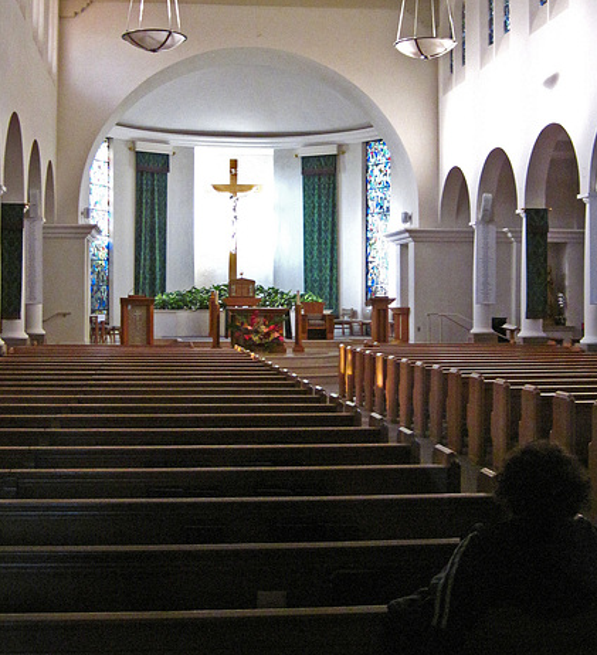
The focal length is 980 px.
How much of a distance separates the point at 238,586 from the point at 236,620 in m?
0.41

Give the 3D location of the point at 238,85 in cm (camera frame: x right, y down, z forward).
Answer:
(-122, -494, 2029)

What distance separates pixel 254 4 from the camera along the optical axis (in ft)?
53.5

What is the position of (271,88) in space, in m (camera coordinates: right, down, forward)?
(-0.56, -4.90, 20.39)

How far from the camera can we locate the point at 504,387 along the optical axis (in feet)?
18.2

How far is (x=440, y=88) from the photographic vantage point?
17.0 m

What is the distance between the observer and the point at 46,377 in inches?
279

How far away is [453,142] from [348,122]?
498cm

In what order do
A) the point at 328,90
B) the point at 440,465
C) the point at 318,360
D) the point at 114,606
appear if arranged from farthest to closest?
the point at 328,90 → the point at 318,360 → the point at 440,465 → the point at 114,606

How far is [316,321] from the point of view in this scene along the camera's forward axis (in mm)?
18920

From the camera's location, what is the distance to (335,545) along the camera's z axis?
2247 mm

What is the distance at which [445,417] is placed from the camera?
7.41 meters

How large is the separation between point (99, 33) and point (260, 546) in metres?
15.3

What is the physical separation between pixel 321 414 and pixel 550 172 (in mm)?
14595

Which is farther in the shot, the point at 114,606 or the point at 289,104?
the point at 289,104

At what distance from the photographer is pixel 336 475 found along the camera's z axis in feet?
10.3

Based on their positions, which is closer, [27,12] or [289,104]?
[27,12]

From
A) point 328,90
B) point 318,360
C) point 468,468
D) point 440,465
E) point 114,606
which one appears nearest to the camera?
point 114,606

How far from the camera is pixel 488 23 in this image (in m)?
15.2

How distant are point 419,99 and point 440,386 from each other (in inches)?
431

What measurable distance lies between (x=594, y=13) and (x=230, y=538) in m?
10.4

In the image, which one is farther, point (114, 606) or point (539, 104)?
point (539, 104)

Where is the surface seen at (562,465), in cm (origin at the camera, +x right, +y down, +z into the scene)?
(50, 26, 186)
